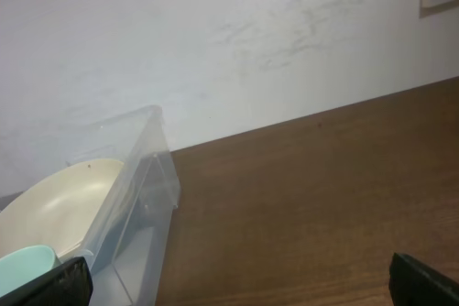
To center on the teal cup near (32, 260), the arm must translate left.
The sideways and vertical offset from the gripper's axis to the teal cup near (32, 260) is 0.150 metres left and 0.086 metres down.
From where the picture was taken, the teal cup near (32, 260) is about 0.220 metres away.
